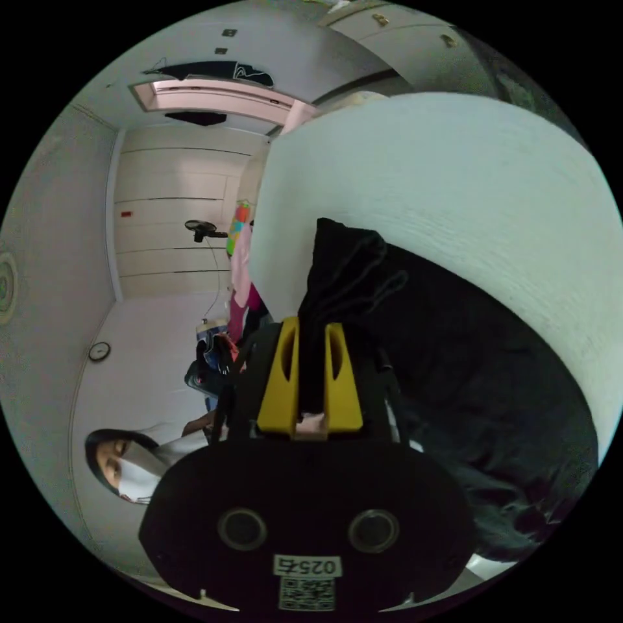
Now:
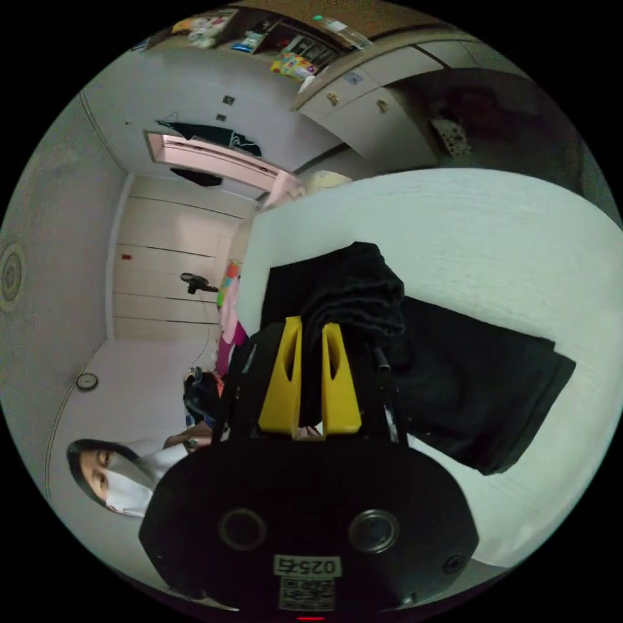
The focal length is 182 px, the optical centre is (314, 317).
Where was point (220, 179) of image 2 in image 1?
[223, 115]
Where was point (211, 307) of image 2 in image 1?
[220, 254]
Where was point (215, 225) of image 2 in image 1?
[220, 165]
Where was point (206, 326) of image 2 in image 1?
[217, 273]
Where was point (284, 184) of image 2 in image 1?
[300, 117]
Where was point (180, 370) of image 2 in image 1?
[193, 323]
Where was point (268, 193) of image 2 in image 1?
[281, 126]
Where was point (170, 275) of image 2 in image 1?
[174, 224]
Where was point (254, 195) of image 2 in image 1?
[264, 129]
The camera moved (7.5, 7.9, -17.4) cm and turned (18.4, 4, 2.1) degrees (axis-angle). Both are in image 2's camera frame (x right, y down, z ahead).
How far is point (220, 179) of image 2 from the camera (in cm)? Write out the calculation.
Same point in image 1: (223, 115)
Lens distortion: too large to triangulate
Depth by eye ~ 217.0 cm
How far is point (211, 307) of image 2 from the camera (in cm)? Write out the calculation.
Same point in image 1: (220, 254)
Lens distortion: too large to triangulate
Depth by eye ~ 317.5 cm
